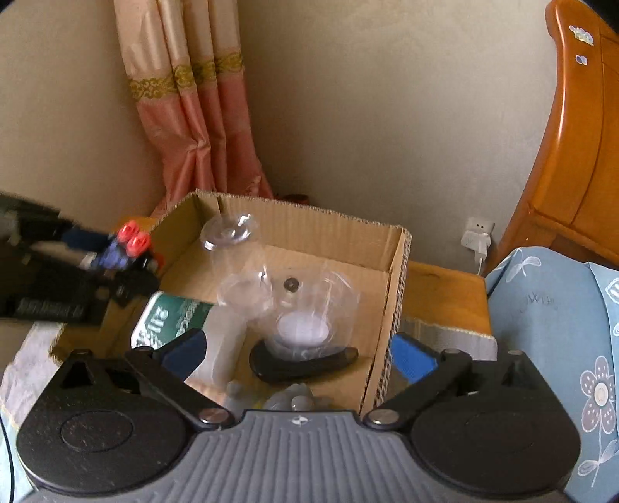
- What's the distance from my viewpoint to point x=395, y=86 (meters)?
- About 0.570 m from the camera.
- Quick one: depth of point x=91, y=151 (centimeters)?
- 45.3 cm or so.
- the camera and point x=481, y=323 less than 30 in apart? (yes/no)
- Yes
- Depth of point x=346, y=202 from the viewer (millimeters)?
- Depth: 868 mm.
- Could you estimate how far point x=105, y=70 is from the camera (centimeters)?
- Approximately 38.9 cm.
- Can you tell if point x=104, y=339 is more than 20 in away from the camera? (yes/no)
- No
